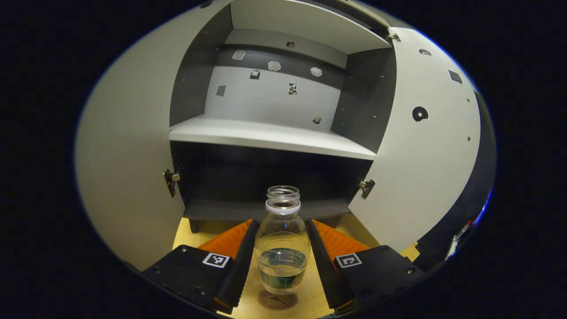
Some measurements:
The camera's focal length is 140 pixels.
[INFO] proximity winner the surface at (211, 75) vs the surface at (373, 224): The surface at (373, 224)
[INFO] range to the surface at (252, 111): 44.0 cm
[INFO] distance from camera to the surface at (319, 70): 40.2 cm
